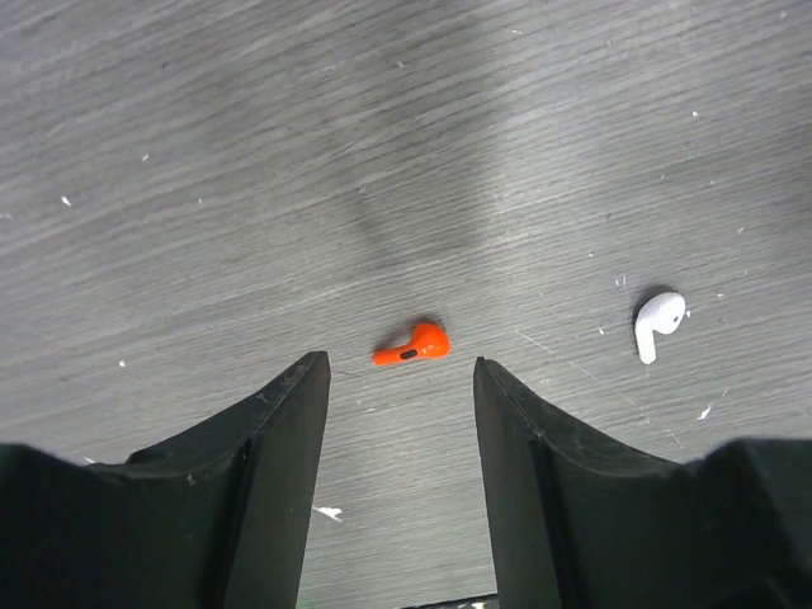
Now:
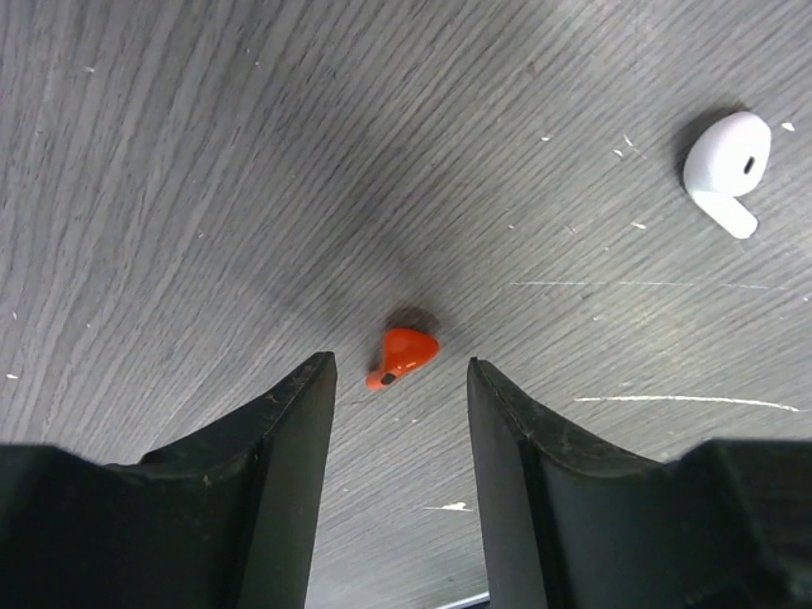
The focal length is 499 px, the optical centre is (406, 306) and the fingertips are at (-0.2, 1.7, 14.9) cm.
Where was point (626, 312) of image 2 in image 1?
[560, 385]
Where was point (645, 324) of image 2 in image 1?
[565, 398]
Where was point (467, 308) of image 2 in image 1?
[479, 334]
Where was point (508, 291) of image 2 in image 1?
[509, 335]
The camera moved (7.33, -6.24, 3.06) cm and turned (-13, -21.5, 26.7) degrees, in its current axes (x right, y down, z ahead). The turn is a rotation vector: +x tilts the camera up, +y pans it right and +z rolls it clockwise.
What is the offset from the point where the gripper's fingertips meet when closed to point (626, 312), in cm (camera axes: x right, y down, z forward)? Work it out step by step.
Same point in image 1: (560, 385)
Lens distortion: small
Without the rotation = (560, 385) rotated by (13, 21.5, -26.7) degrees = (797, 132)
Parallax in y = 132 - 312 = -180 px
Pixels from centre = 132 - 306 = -174 px
Depth = (focal length * move down - pixels from centre * move ahead) / parallax = (499 * (-6.24) - (-174) * 3.06) / (-180) = (-3113.76 - (-532.44)) / (-180) = -2581.32 / (-180) = 14.3 cm
Right of the camera = (x - centre x) * depth / focal length = (626 - 406) * 14.3 / 499 = 6.3 cm
Down from the camera = (y - centre y) * depth / focal length = (312 - 306) * 14.3 / 499 = 0.2 cm
Offset = (right, down, depth) - fingertips = (6.3, 0.2, 14.3) - (-0.2, 1.7, 14.9) = (6.5, -1.5, -0.6) cm
Between the fingers? no
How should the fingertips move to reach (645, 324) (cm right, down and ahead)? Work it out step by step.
Same point in image 1: (565, 398)
Lens distortion: small
Without the rotation = (565, 398) rotated by (13, 21.5, -26.7) degrees = (810, 144)
Parallax in y = 144 - 324 = -180 px
Pixels from centre = 144 - 306 = -162 px
Depth = (focal length * move down - pixels from centre * move ahead) / parallax = (499 * (-6.24) - (-162) * 3.06) / (-180) = (-3113.76 - (-495.72)) / (-180) = -2618.04 / (-180) = 14.5 cm
Right of the camera = (x - centre x) * depth / focal length = (645 - 406) * 14.5 / 499 = 6.9 cm
Down from the camera = (y - centre y) * depth / focal length = (324 - 306) * 14.5 / 499 = 0.5 cm
Offset = (right, down, depth) - fingertips = (6.9, 0.5, 14.5) - (-0.2, 1.7, 14.9) = (7.1, -1.2, -0.4) cm
Between the fingers? no
